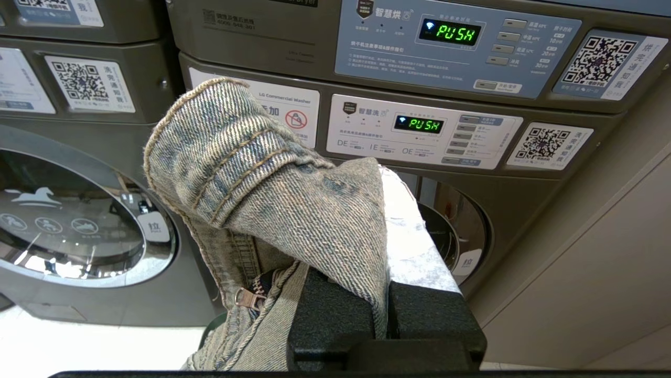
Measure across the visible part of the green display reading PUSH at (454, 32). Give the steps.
Physical size ≈ 7.0 cm
Edge pixels: (421, 28), (478, 36)
Apparent size = √((478 - 421)² + (36 - 28)²) = 58 px
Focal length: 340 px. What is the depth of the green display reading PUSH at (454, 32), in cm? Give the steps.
Distance = focal length · physical size / apparent size = 340 · 7.0 / 58 = 41.0 cm
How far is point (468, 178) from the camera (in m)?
0.592
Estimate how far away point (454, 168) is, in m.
0.573
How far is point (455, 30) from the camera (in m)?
0.410
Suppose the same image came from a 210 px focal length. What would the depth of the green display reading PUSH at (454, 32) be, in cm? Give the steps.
Distance = focal length · physical size / apparent size = 210 · 7.0 / 58 = 25.3 cm
